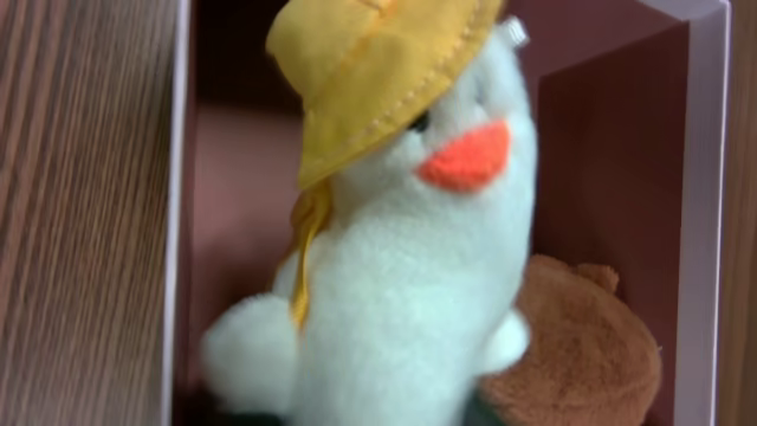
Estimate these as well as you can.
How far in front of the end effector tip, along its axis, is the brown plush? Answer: It's 0.8 inches.
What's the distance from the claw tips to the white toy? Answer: I'd put it at 1.4 inches.
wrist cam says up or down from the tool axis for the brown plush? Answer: Down, in the image.
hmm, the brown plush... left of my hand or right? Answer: For the brown plush, it's right.
